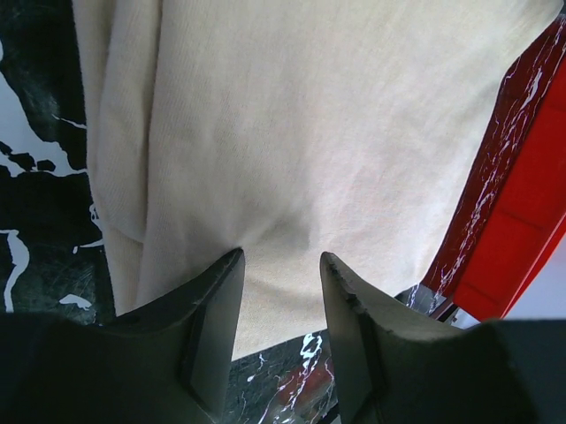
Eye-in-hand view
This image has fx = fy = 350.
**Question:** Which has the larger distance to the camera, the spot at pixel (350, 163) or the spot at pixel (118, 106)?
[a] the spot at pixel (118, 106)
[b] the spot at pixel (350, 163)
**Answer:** b

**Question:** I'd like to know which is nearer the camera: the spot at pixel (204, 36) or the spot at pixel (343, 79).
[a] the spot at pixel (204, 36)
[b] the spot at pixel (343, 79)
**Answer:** a

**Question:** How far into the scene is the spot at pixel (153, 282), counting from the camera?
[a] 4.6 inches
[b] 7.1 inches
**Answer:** a

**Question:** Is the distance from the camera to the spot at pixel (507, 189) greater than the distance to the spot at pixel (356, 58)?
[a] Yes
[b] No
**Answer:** a

